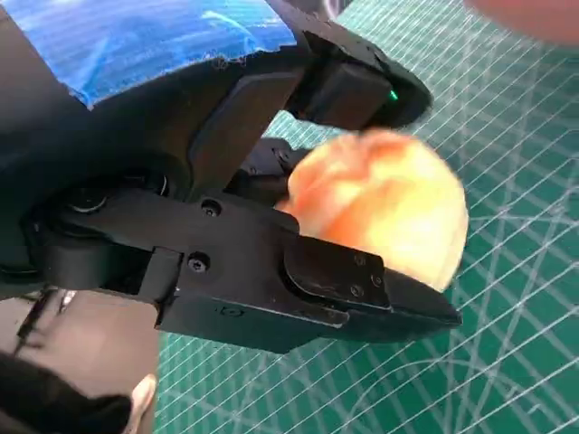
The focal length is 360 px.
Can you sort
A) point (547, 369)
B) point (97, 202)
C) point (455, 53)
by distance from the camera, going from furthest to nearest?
point (455, 53) → point (547, 369) → point (97, 202)

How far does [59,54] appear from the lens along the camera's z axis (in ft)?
0.170

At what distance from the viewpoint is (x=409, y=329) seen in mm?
88

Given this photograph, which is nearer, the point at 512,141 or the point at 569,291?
the point at 569,291

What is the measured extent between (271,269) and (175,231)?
2.1 centimetres

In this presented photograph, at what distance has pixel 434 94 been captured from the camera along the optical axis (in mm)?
185

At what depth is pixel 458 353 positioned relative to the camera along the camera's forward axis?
109 mm

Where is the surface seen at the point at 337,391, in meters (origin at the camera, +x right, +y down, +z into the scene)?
(0.018, 0.063, 0.130)

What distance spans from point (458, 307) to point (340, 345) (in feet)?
0.155

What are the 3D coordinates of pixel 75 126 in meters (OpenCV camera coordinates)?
(-0.032, -0.014, 0.052)

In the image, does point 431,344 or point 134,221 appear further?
point 431,344

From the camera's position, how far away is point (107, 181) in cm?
6.3

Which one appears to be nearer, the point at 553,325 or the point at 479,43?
the point at 553,325

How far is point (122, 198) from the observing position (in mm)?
65

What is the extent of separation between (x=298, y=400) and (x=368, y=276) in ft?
0.267

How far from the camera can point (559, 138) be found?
125 mm

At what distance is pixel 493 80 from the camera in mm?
162

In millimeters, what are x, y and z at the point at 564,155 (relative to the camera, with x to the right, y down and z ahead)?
(95, -22, 121)

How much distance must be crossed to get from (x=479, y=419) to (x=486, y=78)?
146 millimetres

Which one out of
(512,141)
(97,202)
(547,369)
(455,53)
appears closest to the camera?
(97,202)

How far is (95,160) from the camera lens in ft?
0.188

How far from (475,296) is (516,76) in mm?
104
